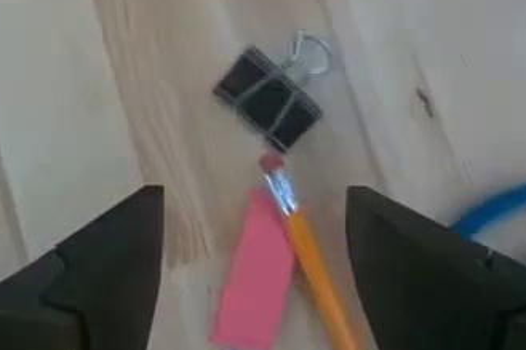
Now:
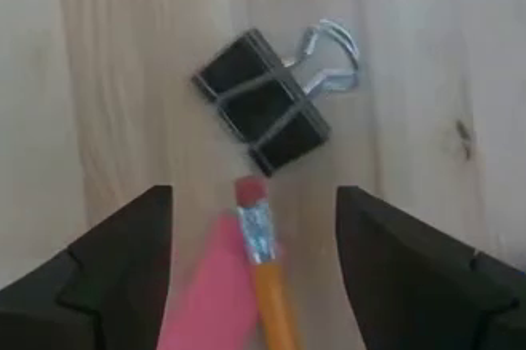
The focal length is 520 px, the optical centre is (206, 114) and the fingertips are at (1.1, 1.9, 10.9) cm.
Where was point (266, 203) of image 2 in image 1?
[285, 173]
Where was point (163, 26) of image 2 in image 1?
[185, 56]
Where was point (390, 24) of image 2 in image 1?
[352, 26]
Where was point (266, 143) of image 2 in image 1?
[276, 128]
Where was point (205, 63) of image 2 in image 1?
[221, 77]
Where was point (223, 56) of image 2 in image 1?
[233, 70]
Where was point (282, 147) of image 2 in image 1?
[289, 130]
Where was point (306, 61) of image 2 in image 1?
[295, 62]
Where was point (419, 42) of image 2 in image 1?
[378, 37]
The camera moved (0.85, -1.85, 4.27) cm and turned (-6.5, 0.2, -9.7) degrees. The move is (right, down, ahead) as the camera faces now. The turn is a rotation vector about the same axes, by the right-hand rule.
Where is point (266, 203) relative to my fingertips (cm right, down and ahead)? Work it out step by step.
Match in image 1: (285, 173)
Lens distortion: small
With the camera's turn undone = (285, 173) rotated by (6.5, -0.2, 9.7) degrees = (277, 126)
Shift in y = 126 - 203 = -77 px
Pixels from centre = 126 - 114 = 12 px
Depth = (focal length * move down - pixels from centre * move ahead) / shift = (520 * (-1.85) - 12 * 4.27) / (-77) = (-962 - 51.24) / (-77) = -1013.24 / (-77) = 13.2 cm
Right of the camera = (x - centre x) * depth / focal length = (266 - 206) * 13.2 / 520 = 1.5 cm
Down from the camera = (y - centre y) * depth / focal length = (203 - 114) * 13.2 / 520 = 2.3 cm
From the fingertips = (right, down, depth) - fingertips = (1.5, 2.3, 13.2) - (1.1, 1.9, 10.9) = (0.4, 0.4, 2.3) cm
Would the fingertips close on that exact spot? no
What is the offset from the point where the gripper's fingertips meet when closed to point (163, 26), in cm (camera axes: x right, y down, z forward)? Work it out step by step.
Match in image 1: (185, 56)
Lens distortion: small
With the camera's turn undone = (185, 56) rotated by (6.5, -0.2, 9.7) degrees = (198, -7)
Shift in x = 198 - 163 = 35 px
Pixels from centre = 198 - 206 = -8 px
Depth = (focal length * move right - pixels from centre * move ahead) / shift = (520 * 0.85 - (-8) * 4.27) / 35 = (442 - (-34.16)) / 35 = 476.16 / 35 = 13.6 cm
Right of the camera = (x - centre x) * depth / focal length = (163 - 206) * 13.6 / 520 = -1.1 cm
Down from the camera = (y - centre y) * depth / focal length = (26 - 114) * 13.6 / 520 = -2.3 cm
From the fingertips = (right, down, depth) - fingertips = (-1.1, -2.3, 13.6) - (1.1, 1.9, 10.9) = (-2.2, -4.2, 2.7) cm
Would the fingertips close on that exact spot? no
